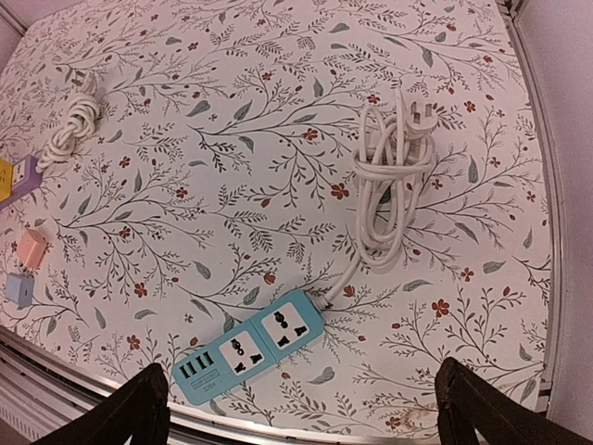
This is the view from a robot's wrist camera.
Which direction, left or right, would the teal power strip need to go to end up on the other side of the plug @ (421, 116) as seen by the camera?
right
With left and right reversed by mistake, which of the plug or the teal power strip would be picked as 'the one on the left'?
the plug
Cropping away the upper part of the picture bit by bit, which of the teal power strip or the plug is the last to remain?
the teal power strip
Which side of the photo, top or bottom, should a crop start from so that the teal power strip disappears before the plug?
bottom
